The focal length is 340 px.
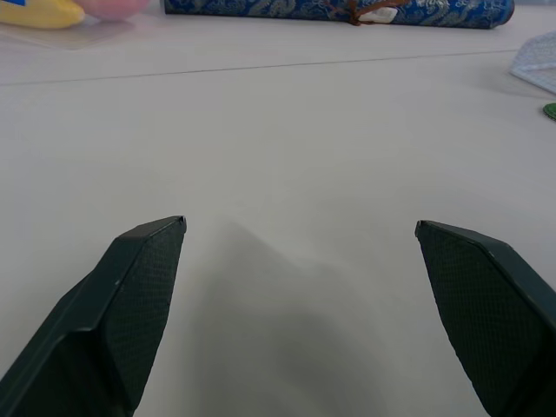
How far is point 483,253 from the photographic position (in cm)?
7.1

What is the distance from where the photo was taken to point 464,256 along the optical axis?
0.077 meters

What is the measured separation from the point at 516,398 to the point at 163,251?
0.254 ft

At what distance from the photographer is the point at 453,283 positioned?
0.264ft

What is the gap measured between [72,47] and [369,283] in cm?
30.9

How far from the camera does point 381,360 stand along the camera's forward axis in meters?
0.098

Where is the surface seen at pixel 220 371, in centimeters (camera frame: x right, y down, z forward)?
(-1.6, 4.4, 9.3)

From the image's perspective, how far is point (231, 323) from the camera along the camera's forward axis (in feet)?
0.344

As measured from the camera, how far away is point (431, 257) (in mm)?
93

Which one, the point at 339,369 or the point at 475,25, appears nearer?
the point at 339,369

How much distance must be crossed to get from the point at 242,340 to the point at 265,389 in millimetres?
15

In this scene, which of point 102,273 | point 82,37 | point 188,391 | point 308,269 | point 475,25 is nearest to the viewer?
point 102,273

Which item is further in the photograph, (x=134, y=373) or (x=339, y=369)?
(x=339, y=369)

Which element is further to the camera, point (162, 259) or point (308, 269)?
point (308, 269)

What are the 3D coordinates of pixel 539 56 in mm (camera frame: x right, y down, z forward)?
(214, -127, 278)

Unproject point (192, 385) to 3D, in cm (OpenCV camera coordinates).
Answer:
(-2.2, 4.6, 8.9)

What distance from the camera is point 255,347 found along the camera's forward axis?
0.100 metres

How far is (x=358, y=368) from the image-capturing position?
0.097 m

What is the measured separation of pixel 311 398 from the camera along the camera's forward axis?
0.091 metres

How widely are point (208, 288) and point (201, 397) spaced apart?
0.035 metres

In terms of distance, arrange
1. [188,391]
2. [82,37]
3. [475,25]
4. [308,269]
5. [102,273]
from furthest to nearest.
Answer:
[475,25] > [82,37] > [308,269] > [188,391] > [102,273]
